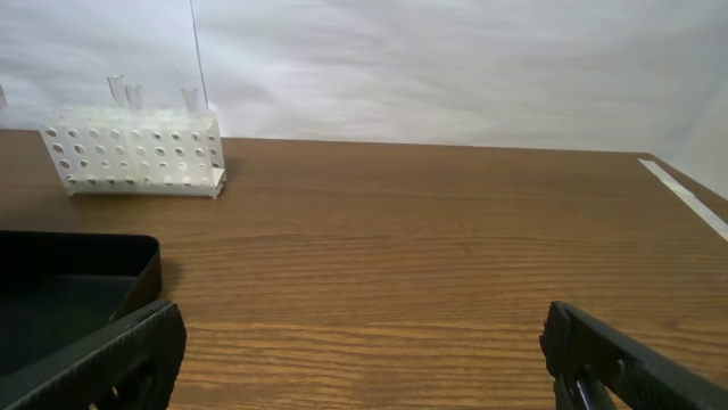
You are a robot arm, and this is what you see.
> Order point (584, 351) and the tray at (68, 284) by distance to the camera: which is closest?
point (584, 351)
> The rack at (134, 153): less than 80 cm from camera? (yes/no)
Yes.
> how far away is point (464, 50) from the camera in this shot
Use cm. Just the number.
56.3
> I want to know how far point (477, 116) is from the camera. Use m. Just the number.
0.622
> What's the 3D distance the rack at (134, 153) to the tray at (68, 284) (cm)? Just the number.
16.6
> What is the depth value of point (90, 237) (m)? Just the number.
0.319
